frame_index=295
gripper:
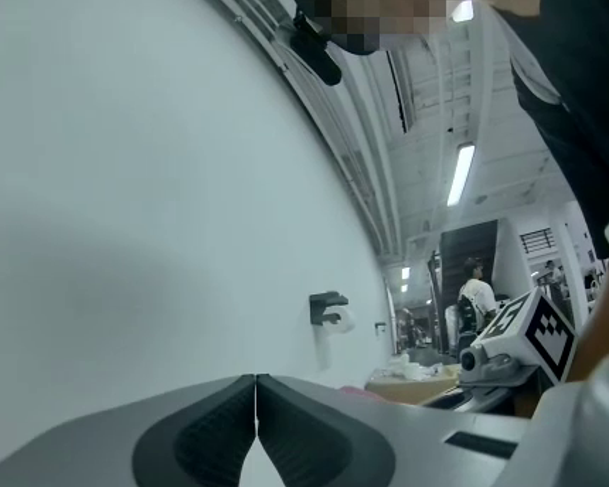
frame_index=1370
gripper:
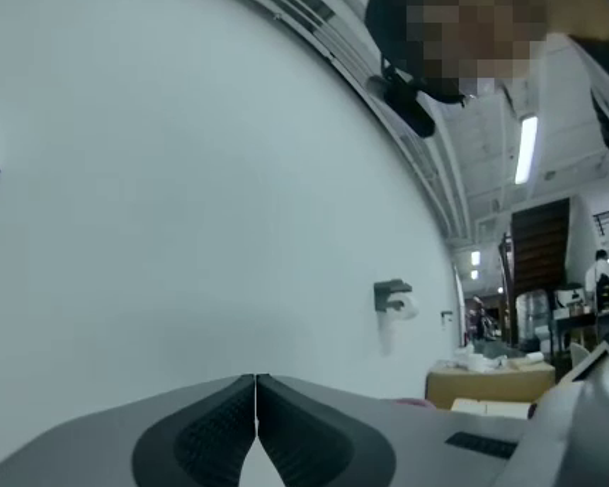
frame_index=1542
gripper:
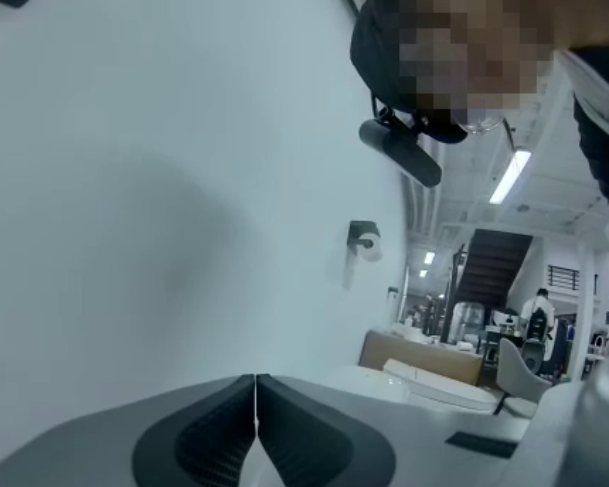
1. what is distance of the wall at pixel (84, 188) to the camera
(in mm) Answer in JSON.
{"result_mm": 140}
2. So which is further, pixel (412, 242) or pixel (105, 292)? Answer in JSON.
{"result": "pixel (412, 242)"}
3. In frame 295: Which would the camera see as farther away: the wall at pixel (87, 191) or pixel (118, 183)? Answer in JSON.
{"result": "pixel (118, 183)"}
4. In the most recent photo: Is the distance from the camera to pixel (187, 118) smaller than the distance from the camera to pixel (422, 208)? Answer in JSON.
{"result": true}
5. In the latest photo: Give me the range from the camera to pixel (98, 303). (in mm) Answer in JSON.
{"result_mm": 151}
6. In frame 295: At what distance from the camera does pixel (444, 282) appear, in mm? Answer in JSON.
{"result_mm": 4550}
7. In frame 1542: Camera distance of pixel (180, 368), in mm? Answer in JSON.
{"result_mm": 237}
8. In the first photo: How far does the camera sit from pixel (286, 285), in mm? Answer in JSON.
{"result_mm": 589}
